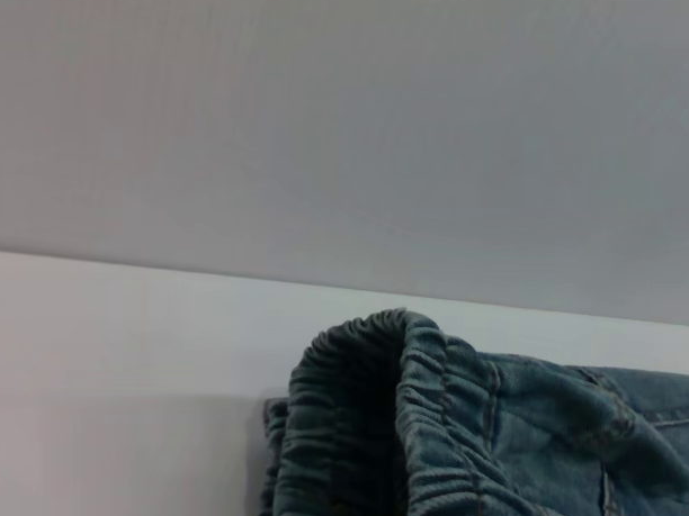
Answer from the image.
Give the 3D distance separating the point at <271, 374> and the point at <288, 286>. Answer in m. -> 0.069
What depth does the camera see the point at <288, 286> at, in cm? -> 36.3
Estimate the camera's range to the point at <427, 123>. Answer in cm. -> 32.5
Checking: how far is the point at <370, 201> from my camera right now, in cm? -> 34.7
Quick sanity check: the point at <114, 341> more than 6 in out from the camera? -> yes
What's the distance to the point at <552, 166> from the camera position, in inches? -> 14.4
